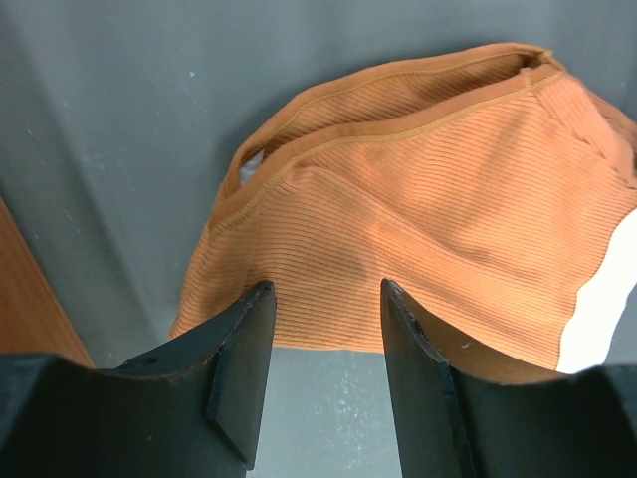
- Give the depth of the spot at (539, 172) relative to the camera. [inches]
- ~6.8 inches
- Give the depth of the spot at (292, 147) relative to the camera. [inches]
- ~5.3 inches
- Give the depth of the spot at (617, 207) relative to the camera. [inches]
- ~7.3 inches
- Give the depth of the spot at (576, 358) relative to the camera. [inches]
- ~8.5 inches
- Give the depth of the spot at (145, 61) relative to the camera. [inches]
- ~4.8 inches
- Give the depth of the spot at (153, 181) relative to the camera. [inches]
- ~5.2 inches
